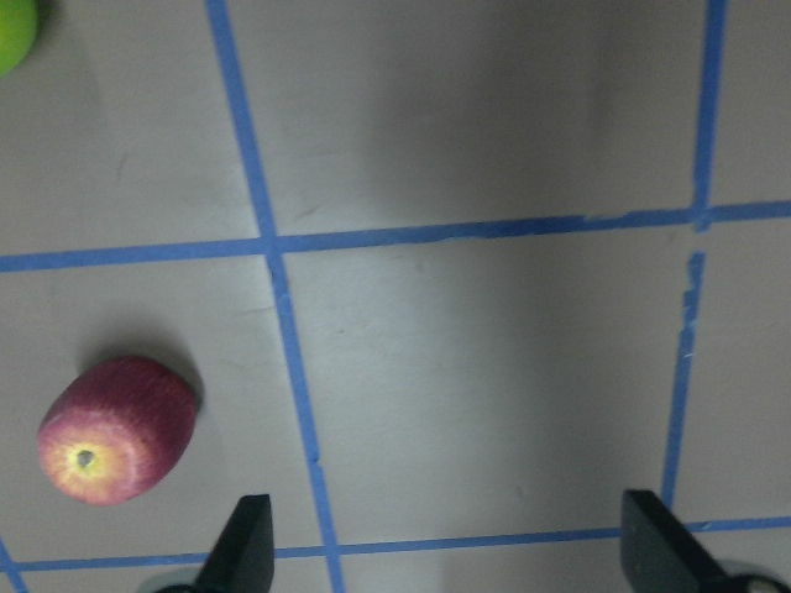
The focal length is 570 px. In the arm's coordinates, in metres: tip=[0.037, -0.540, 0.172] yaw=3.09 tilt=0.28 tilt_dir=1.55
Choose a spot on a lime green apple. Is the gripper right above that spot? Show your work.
Lime green apple: at (15, 25)
Spot straight below the gripper: (418, 277)
Offset right in the picture: about -0.176 m
Offset up in the picture: about 0.134 m
Picture right, in the arm's axes = (cos(yaw), sin(yaw)) = (cos(3.09), sin(3.09)) = (-0.999, 0.052)
Picture up, in the arm's axes = (-sin(yaw), cos(yaw)) = (-0.052, -0.999)
Move = offset right * picture right + offset up * picture up = -0.176 * (-0.999, 0.052) + 0.134 * (-0.052, -0.999) = (0.169, -0.143) m
Goal = tip + move = (0.037, -0.540) + (0.169, -0.143) = (0.206, -0.683) m
Distance to move = sqrt(0.169^2 + (-0.143)^2) = 0.221 m
Lined up (within 0.02 m)? 0.221 >= 0.02, so no
